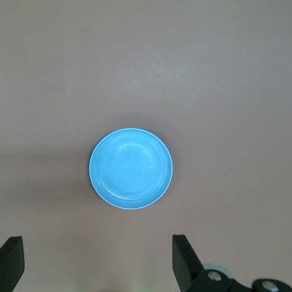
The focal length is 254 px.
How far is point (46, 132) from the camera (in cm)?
61.2
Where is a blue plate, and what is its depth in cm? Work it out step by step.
Location: (130, 168)
Opposite edges: (89, 168), (172, 168)
Apparent size = 172 - 89 = 83 px
Real size ≈ 19.7 cm
Depth = focal length × real size / apparent size = 254 × 19.7 / 83 = 60.3 cm
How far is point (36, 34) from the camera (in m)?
0.578
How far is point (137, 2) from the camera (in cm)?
56.1
